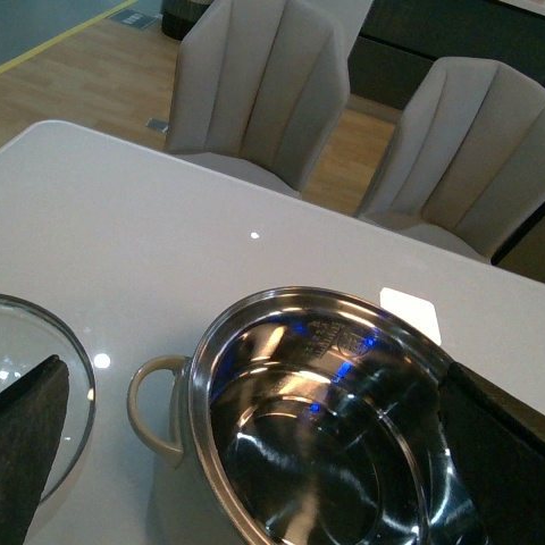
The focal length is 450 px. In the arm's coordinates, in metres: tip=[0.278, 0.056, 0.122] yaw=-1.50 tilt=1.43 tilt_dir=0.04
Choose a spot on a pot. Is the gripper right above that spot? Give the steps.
Pot: at (326, 432)
Spot straight below the gripper: below the picture
Error right in the picture ~ 0.159 m
Error up in the picture ~ 0.161 m
Picture right, in the arm's axes = (cos(yaw), sin(yaw)) = (cos(-1.50), sin(-1.50)) = (0.071, -0.997)
Picture up, in the arm's axes = (-sin(yaw), cos(yaw)) = (0.997, 0.071)
Move = error right * picture right + error up * picture up = 0.159 * (0.071, -0.997) + 0.161 * (0.997, 0.071) = (0.172, -0.147) m
Target = tip + move = (0.278, 0.056) + (0.172, -0.147) = (0.450, -0.091) m
Distance to move = sqrt(0.172**2 + (-0.147)**2) = 0.226 m
Lined up (within 0.02 m)? 0.226 >= 0.02, so no
